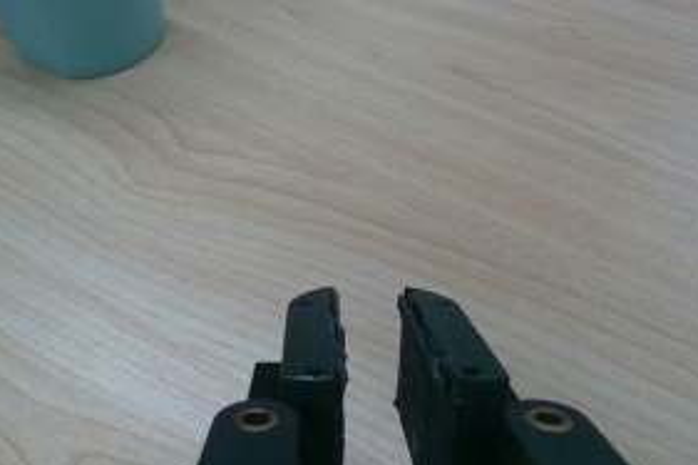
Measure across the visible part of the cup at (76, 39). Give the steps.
Physical span ≈ 6.4 cm
Edge pixels: (11, 39), (160, 39)
Span in pixels = 160 − 11 = 149 px
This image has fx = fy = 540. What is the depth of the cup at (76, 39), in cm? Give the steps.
Distance from the camera = focal length × physical span ÷ span in pixels = 540 × 6.4 ÷ 149 = 23.2 cm
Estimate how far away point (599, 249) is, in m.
0.191
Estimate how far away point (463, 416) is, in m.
0.074
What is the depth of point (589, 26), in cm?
26.8
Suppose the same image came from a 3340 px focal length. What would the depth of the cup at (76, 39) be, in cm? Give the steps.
Distance from the camera = focal length × physical span ÷ span in pixels = 3340 × 6.4 ÷ 149 = 143.5 cm
